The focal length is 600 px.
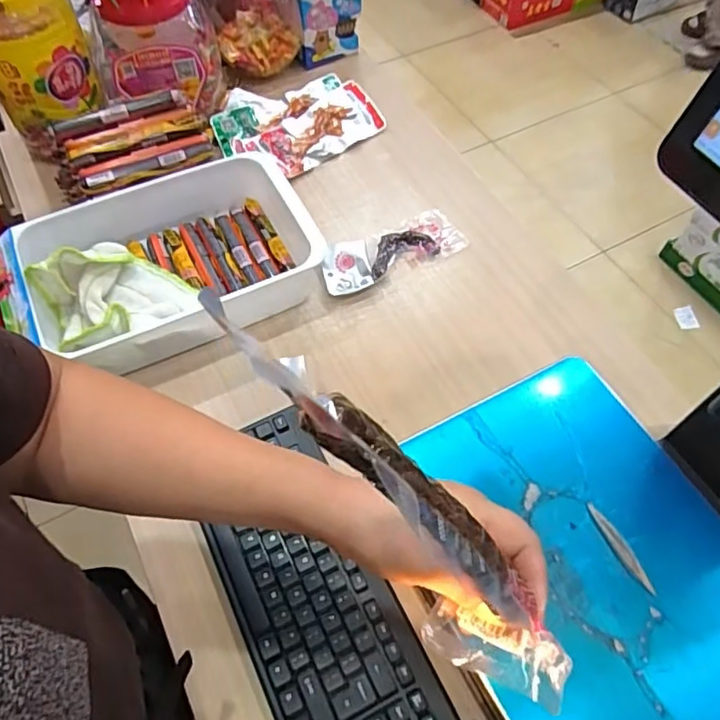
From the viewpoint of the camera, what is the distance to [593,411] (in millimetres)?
574

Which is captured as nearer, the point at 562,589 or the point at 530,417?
the point at 562,589

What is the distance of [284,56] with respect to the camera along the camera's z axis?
95.7cm

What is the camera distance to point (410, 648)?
1.739ft

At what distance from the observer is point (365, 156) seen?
893mm

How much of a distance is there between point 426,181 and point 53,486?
65.6 cm

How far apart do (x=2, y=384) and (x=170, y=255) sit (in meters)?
0.466

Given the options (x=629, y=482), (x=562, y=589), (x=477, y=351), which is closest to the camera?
(x=562, y=589)

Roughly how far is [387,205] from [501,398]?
1.250 feet

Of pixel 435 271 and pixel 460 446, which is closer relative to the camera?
pixel 460 446

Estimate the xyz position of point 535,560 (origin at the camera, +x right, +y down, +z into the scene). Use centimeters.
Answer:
(10.1, 11.5, 34.5)

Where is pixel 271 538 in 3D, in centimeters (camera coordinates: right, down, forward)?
(-8.5, 17.1, 57.5)

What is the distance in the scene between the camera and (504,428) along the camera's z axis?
0.560m

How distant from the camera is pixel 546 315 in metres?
0.735

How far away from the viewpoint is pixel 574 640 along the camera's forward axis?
1.565 ft

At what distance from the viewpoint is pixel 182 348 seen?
69.6cm

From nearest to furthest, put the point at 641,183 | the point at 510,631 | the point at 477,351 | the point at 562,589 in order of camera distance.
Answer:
the point at 510,631 → the point at 562,589 → the point at 477,351 → the point at 641,183

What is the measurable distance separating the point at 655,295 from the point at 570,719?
1706 mm

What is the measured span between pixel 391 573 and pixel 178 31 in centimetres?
77.7

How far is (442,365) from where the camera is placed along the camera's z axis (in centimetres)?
71.0

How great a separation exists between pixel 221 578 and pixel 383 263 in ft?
1.382

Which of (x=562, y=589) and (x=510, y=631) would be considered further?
(x=562, y=589)

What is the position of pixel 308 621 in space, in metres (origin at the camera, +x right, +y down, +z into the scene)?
(-0.046, 0.235, 0.538)
